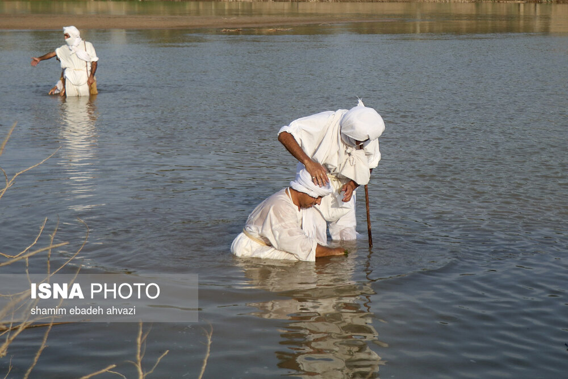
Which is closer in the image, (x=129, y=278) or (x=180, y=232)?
(x=129, y=278)

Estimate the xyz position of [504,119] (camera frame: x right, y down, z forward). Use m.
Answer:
(3.79, -1.21, 12.02)

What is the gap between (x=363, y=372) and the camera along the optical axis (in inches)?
155

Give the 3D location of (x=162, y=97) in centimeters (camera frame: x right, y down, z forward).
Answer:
(-252, -191, 1454)

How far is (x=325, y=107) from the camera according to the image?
1340 cm

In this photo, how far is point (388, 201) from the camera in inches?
298

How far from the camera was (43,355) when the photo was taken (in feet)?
13.4

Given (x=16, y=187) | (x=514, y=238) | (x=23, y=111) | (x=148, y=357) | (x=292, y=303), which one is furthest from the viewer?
(x=23, y=111)

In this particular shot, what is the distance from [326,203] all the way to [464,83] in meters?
11.3

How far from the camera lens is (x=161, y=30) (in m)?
33.5

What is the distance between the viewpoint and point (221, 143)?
10445 mm

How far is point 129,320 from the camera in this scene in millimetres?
4594

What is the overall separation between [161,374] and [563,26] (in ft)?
116

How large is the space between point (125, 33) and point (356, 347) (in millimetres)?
29022

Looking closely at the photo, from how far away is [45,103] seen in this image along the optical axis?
13.7m

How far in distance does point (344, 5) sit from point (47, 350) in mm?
57796

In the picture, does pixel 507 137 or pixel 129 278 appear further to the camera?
pixel 507 137

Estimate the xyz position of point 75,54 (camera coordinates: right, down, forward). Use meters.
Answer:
(-4.19, -2.72, 14.06)

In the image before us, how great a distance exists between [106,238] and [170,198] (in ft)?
4.69

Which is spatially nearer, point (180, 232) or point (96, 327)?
point (96, 327)

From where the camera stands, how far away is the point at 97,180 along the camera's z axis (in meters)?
8.24

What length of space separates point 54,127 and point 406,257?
7.44 m

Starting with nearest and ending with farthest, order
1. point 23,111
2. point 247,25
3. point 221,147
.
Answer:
point 221,147, point 23,111, point 247,25
